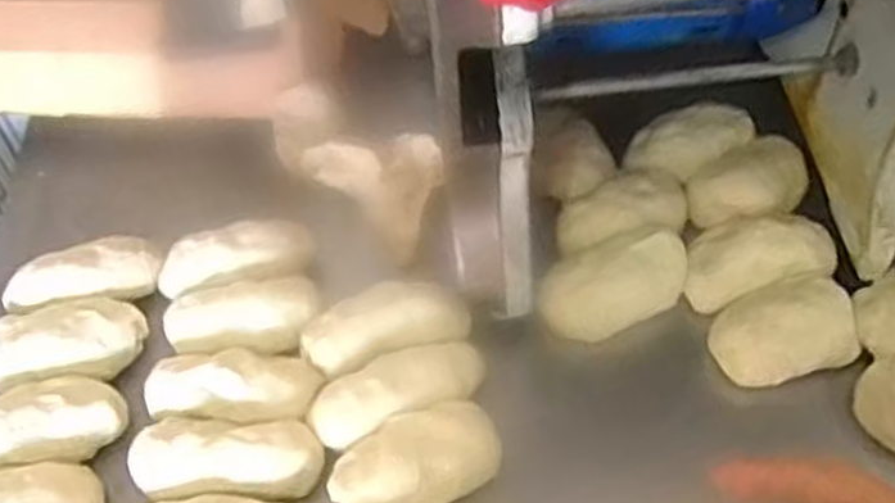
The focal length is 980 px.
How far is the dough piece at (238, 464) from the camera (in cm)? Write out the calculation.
Opposite edges: (127, 458), (324, 458)
Actual size ≈ 10.9 cm
Apparent size = 324 - 127 = 197 px
Depth = focal length · actual size / apparent size = 980 · 10.9 / 197 = 54.2 cm
